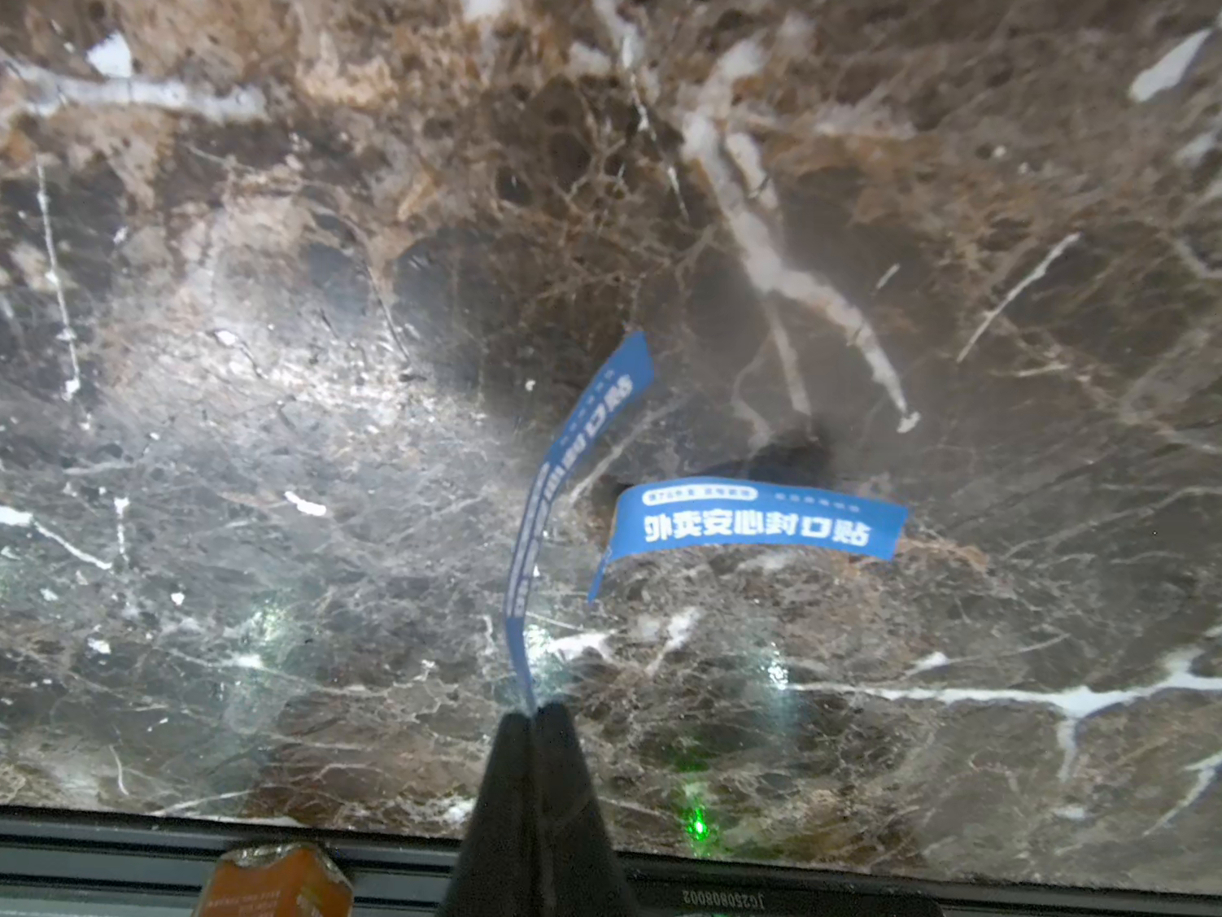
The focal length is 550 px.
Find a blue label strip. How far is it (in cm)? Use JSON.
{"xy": [691, 512], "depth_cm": 13.3}
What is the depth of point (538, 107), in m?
0.092
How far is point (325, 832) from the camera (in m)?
0.205
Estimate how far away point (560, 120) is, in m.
0.093
